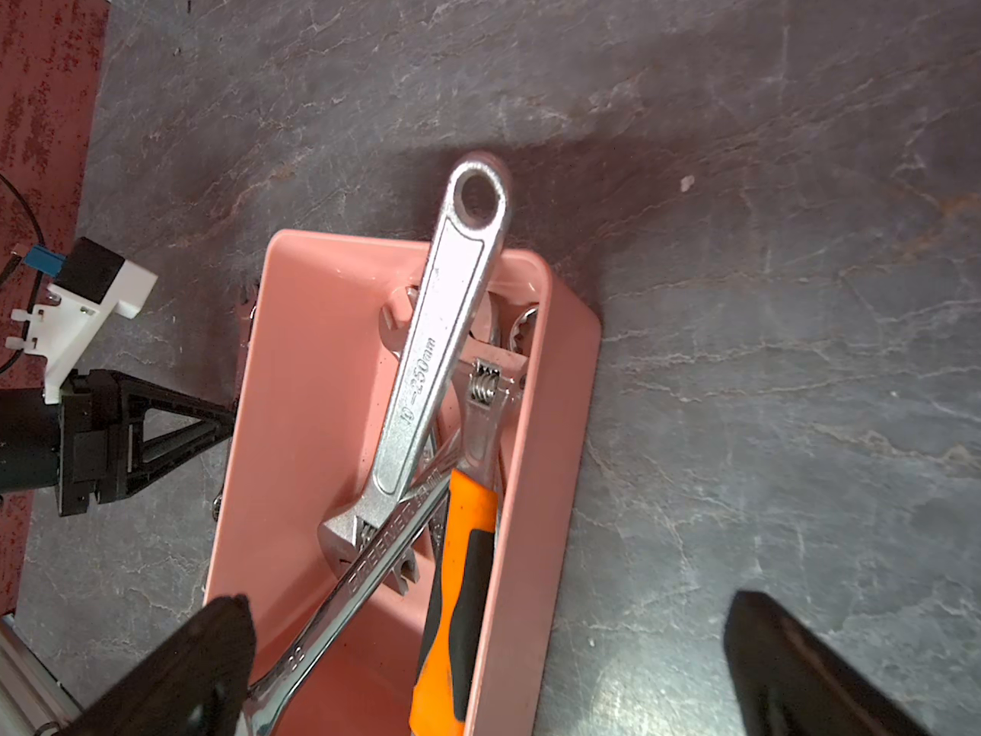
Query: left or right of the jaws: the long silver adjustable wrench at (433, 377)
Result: Left
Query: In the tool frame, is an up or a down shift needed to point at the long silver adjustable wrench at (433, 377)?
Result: Down
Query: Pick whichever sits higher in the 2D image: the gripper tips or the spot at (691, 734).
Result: The gripper tips
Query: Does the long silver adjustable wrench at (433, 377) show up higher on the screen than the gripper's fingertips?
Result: Yes
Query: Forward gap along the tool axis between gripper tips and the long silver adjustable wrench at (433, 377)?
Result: 12.3 cm
